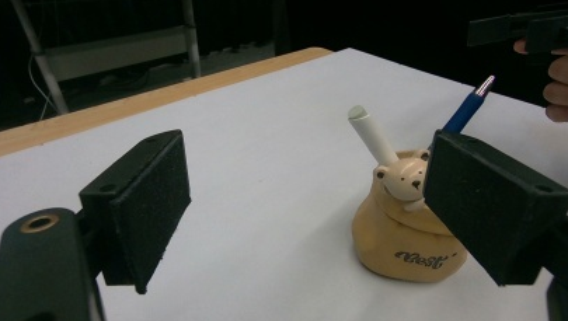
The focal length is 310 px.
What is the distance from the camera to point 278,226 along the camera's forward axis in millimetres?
270

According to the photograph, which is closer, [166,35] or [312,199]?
[312,199]

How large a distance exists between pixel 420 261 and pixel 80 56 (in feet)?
5.849

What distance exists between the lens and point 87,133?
37.6 cm

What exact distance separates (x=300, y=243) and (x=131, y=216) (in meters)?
0.202

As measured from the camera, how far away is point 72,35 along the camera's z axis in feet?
5.654

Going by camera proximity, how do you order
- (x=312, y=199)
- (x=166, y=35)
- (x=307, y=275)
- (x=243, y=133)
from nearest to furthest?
(x=307, y=275)
(x=312, y=199)
(x=243, y=133)
(x=166, y=35)

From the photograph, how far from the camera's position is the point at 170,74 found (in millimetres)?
2142

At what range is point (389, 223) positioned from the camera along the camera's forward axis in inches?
8.09

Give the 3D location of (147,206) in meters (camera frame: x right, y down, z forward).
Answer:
(-0.034, 0.012, 0.076)

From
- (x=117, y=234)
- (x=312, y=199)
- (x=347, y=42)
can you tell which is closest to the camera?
(x=117, y=234)

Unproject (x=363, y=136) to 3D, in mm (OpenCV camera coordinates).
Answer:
(48, -14, 184)

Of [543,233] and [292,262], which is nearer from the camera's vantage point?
[543,233]

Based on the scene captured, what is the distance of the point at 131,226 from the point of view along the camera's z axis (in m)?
0.069

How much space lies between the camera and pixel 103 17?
5.882 feet

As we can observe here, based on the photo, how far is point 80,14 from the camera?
1.710 m

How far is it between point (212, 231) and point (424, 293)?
0.174m

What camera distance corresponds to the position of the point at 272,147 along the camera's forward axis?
36.6cm

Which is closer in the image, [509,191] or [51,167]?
[509,191]

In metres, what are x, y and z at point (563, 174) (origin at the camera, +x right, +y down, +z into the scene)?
(0.320, 0.016, 0.346)

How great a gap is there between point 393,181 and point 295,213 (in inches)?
4.77

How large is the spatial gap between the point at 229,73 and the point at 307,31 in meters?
0.981

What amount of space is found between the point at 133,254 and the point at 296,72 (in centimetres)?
53.1
